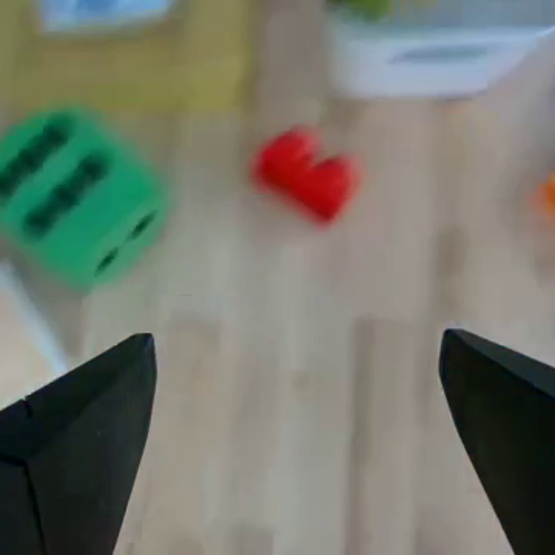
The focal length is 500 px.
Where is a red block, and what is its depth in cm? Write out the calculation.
Pixel: (302, 174)
Endpoints: (263, 145), (348, 201)
Size in the image = √((348 - 263)² + (201 - 145)²) = 102 px
Real size ≈ 6.3 cm
Distance from the camera = focal length × real size / size in the image = 500 × 6.3 / 102 = 30.9 cm
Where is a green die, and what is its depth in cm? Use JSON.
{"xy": [70, 195], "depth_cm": 26.2}
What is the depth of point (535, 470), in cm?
7.7
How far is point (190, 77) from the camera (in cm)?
29.7
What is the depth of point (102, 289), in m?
0.333
